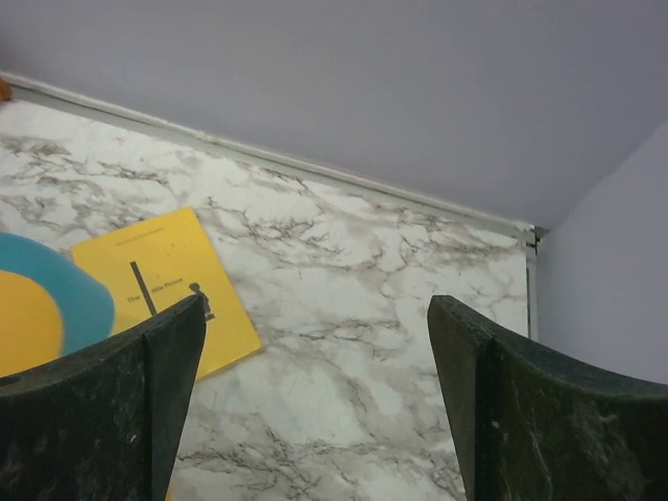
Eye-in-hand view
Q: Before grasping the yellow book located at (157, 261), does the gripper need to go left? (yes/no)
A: yes
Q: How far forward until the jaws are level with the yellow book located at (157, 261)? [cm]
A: 22.6
